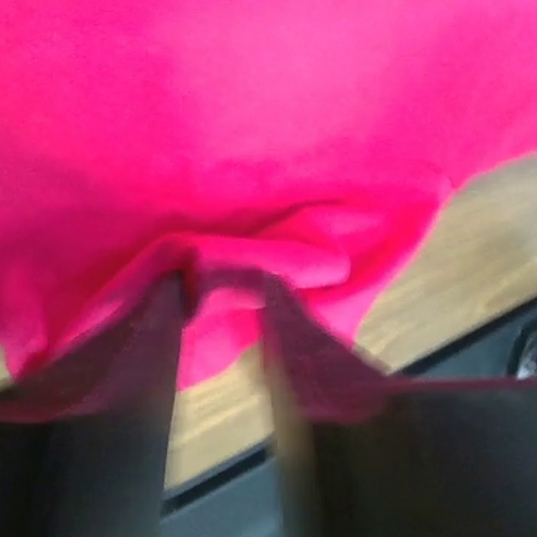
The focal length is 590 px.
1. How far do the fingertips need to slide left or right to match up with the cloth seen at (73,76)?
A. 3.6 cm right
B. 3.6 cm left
B
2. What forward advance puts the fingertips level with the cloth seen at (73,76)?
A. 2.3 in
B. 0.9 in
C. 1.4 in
C
